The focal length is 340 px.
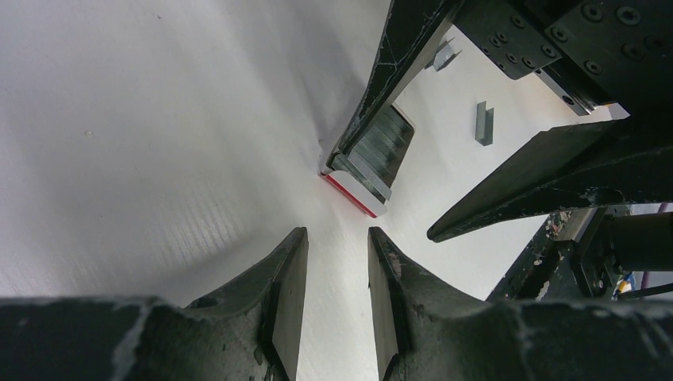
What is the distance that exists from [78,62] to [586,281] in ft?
1.394

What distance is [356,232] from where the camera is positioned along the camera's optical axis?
0.190 m

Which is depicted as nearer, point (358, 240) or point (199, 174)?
point (199, 174)

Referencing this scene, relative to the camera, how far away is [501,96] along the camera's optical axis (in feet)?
1.056

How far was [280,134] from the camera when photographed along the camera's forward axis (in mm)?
172

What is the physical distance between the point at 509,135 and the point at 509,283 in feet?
0.443

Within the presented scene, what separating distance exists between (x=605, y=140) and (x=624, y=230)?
0.354 metres

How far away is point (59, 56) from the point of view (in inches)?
4.82

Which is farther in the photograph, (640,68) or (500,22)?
(500,22)

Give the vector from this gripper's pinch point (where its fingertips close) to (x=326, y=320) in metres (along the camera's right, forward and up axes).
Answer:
(-0.006, 0.020, -0.045)

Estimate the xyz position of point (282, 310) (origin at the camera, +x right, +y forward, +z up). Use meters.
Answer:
(-0.014, 0.081, -0.028)

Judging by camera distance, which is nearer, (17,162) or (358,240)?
(17,162)

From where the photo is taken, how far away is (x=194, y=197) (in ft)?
0.465

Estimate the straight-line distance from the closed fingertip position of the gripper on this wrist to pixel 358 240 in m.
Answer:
0.043

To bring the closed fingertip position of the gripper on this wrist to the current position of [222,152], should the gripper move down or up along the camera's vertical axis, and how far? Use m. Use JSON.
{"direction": "up", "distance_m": 0.036}

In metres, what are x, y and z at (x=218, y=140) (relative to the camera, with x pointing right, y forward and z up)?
(-0.055, 0.152, 0.023)

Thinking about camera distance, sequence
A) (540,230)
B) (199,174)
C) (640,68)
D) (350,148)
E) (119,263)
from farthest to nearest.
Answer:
(540,230)
(350,148)
(199,174)
(119,263)
(640,68)

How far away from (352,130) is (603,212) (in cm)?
40.2

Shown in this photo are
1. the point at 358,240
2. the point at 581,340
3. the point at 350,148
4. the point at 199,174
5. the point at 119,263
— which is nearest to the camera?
the point at 581,340

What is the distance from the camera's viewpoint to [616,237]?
377 mm

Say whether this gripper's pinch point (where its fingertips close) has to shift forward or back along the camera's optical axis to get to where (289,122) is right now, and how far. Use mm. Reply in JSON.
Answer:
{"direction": "forward", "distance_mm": 27}

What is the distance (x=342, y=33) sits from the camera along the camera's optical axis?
0.691ft

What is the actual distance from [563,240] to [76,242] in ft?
1.346

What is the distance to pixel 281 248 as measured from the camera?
0.114 m

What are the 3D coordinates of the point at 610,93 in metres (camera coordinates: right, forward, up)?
(0.088, 0.111, 0.032)

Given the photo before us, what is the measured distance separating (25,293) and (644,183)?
0.614 feet

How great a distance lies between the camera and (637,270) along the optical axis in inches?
14.66
